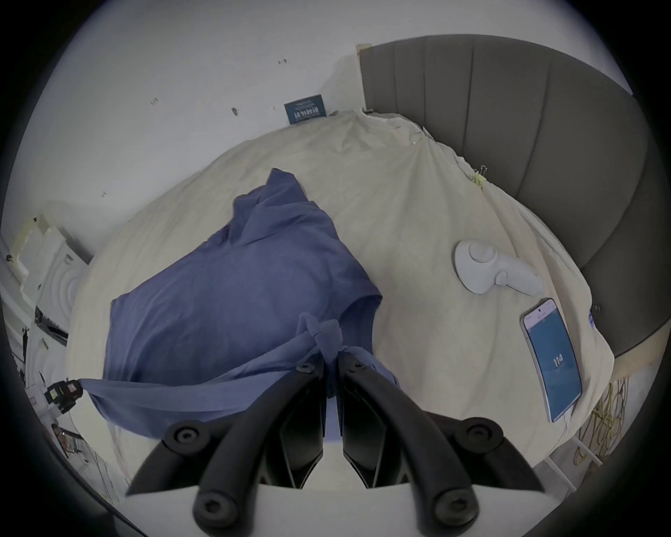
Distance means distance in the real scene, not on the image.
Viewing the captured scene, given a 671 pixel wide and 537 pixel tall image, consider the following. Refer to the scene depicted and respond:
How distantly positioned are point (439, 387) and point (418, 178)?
311mm

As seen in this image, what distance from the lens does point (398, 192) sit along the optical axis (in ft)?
0.964

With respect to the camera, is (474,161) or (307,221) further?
(474,161)

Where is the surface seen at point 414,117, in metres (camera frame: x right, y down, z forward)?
(0.218, -0.421, 0.420)

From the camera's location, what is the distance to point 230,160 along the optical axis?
62.2 centimetres

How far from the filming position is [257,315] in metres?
0.232

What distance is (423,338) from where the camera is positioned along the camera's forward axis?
185 millimetres

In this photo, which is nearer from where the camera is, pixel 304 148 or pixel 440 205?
pixel 440 205

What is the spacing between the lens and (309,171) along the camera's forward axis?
1.301ft

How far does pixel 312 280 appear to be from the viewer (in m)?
0.238

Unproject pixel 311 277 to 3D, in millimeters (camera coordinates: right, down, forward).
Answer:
(-29, 11, 241)

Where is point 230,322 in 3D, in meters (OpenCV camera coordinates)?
(-0.139, 0.071, 0.234)

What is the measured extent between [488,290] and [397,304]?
0.117 m

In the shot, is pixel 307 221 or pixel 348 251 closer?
pixel 348 251

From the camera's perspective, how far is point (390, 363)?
0.181 meters

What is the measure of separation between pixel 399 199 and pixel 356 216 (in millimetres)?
75

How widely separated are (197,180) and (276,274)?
26.78 inches

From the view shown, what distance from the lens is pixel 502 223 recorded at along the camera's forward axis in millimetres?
225

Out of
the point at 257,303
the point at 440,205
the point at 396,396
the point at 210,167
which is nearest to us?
the point at 396,396

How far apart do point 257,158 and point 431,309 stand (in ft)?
2.049

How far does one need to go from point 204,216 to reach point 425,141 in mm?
549

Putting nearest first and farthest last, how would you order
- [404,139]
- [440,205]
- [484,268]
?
[484,268] < [440,205] < [404,139]

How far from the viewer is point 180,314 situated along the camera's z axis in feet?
0.852
